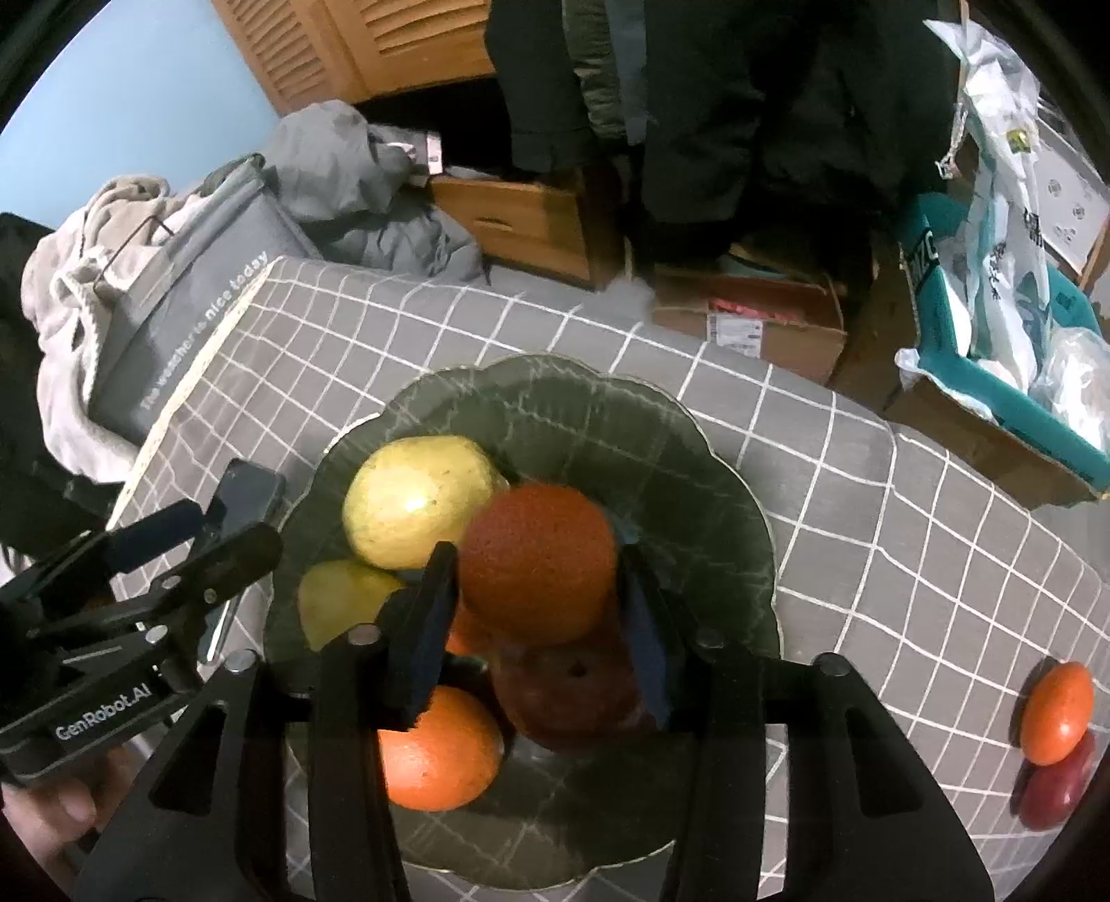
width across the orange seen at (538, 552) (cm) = 3.8
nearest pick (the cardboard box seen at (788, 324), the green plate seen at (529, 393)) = green plate
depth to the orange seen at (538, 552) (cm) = 9.4
